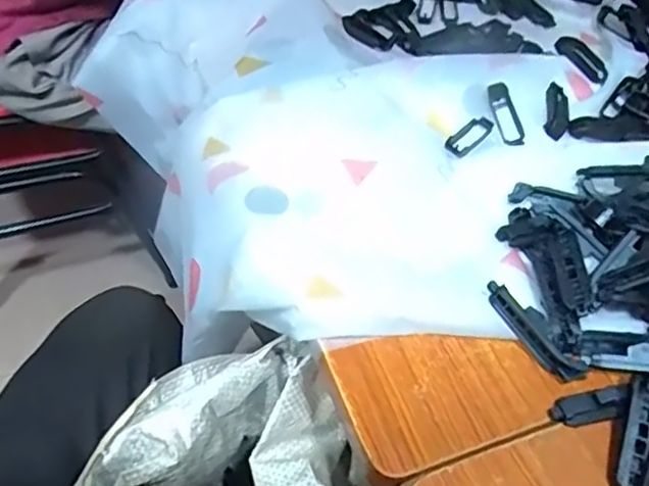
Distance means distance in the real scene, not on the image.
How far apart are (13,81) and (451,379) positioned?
610 mm

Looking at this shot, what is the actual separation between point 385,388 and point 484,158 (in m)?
0.208

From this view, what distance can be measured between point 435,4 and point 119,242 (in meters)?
0.769

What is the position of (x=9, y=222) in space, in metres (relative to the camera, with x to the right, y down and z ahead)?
(-0.457, -0.030, 0.927)

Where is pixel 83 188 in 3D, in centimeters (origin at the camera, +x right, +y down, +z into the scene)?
(-34.8, -7.9, 92.0)

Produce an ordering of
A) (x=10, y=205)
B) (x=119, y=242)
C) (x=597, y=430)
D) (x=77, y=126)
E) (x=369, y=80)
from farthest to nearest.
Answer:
(x=119, y=242) → (x=10, y=205) → (x=77, y=126) → (x=369, y=80) → (x=597, y=430)

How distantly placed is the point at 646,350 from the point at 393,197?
190mm

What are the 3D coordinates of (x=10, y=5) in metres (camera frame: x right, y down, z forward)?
(-0.345, -0.261, 0.702)

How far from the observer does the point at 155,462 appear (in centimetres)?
41.4

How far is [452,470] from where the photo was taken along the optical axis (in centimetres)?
35.4

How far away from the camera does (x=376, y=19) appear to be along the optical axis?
62.0 centimetres

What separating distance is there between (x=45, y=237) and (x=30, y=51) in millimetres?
540

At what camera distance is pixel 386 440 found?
36.2 cm

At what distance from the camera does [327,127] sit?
1.585ft

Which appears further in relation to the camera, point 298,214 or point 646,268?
point 298,214

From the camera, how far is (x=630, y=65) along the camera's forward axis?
0.559 metres

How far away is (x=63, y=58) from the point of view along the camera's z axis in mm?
723

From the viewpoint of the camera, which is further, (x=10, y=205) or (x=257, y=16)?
(x=10, y=205)

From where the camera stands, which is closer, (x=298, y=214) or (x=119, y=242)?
(x=298, y=214)

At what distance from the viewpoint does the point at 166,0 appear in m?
0.568

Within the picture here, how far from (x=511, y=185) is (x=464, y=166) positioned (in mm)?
37

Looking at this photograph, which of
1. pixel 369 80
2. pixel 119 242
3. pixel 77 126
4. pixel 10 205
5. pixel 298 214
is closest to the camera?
pixel 298 214

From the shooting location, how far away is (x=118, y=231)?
1246mm
